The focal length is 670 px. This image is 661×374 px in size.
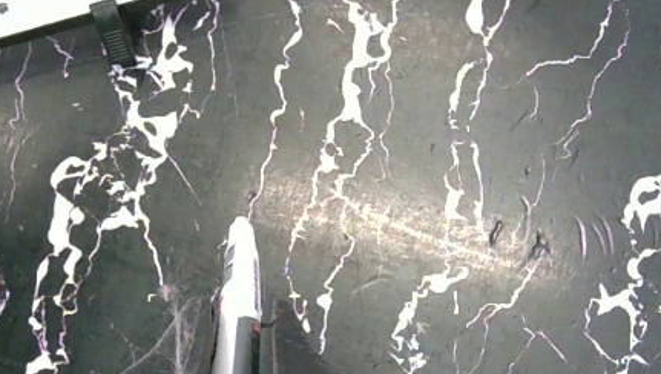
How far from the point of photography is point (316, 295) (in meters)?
0.328

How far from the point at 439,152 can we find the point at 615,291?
0.352ft

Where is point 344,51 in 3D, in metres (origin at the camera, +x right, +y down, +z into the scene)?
(0.006, -0.069, 0.350)

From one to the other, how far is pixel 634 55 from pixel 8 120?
323mm

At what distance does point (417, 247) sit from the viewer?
331mm

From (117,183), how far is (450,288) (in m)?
0.177

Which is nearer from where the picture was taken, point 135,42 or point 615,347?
point 615,347

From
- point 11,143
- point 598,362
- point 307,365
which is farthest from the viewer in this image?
point 11,143

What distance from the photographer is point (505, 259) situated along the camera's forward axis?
33.0 centimetres

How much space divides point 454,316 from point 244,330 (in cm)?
20.7

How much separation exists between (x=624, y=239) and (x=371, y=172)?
0.126 m

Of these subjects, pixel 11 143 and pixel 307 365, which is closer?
pixel 307 365

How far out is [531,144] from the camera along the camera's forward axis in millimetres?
340

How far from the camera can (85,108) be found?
346 millimetres

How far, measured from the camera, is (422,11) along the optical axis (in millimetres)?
353

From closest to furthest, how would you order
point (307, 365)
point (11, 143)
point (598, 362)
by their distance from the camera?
1. point (307, 365)
2. point (598, 362)
3. point (11, 143)

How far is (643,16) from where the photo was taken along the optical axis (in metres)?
0.352

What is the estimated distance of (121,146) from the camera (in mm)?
342

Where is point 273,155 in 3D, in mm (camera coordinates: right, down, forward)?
(-30, -16, 340)

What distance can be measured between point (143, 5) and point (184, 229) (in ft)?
0.372

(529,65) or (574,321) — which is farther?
(529,65)

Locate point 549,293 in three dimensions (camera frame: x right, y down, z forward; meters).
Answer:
(0.105, 0.052, 0.327)

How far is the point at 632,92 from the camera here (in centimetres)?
34.5
